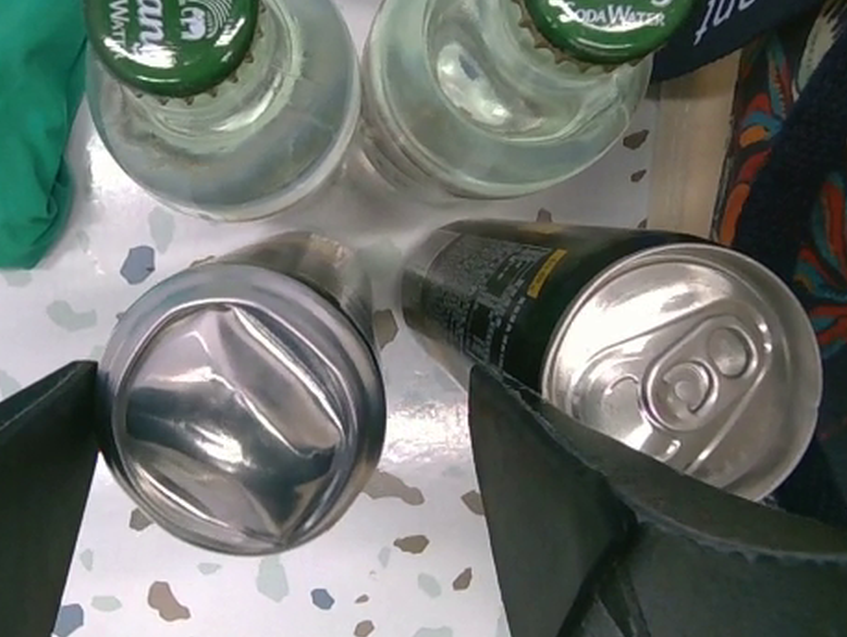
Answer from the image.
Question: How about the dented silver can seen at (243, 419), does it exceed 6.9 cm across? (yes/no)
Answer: No

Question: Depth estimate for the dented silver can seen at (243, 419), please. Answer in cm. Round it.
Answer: 13 cm

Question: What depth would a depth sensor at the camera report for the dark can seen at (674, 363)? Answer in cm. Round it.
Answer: 13 cm

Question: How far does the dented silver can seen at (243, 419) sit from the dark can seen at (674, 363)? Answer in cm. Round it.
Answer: 8 cm

